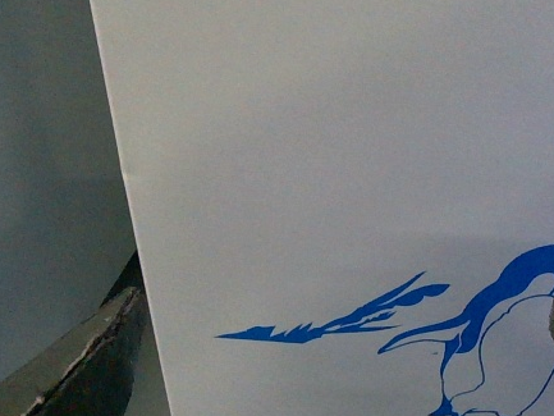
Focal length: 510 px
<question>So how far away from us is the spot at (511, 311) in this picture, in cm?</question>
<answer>21.9 cm</answer>
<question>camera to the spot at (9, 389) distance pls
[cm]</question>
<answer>7.2 cm</answer>
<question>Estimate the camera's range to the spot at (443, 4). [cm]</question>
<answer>16.2 cm</answer>
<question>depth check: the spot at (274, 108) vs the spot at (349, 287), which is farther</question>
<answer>the spot at (349, 287)</answer>
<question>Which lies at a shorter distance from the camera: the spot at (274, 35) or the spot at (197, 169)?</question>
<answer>the spot at (274, 35)</answer>
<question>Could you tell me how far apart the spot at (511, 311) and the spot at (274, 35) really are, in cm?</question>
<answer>15.4 cm</answer>
